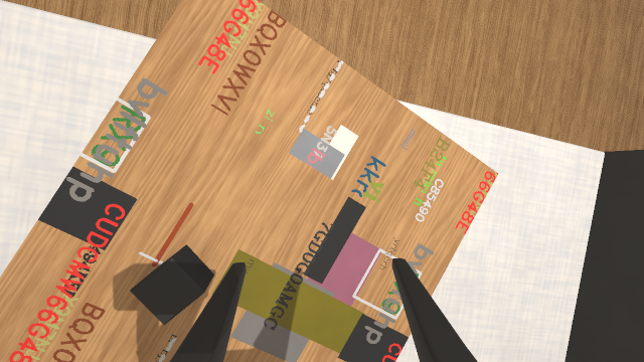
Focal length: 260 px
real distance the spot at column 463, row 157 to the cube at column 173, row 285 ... 30.8 cm
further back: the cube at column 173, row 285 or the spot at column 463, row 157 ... the spot at column 463, row 157
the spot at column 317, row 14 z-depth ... 108.8 cm
